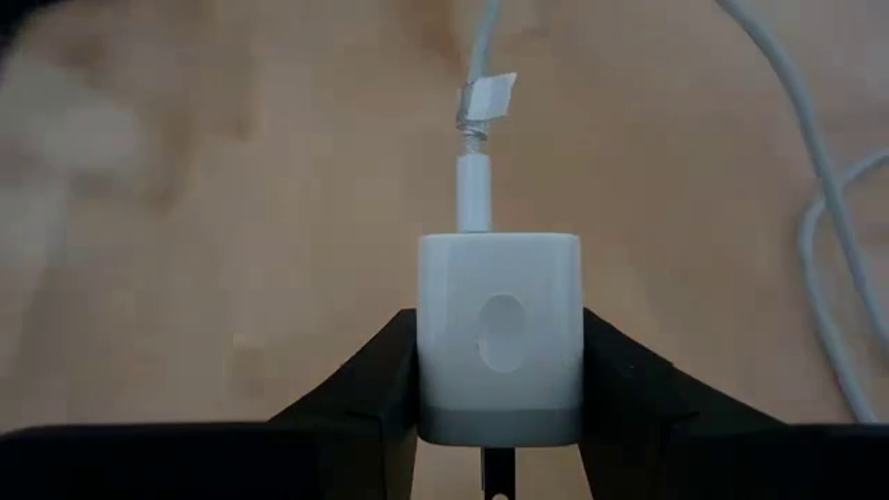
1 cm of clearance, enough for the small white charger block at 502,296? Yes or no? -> no
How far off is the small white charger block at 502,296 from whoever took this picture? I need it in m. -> 0.085
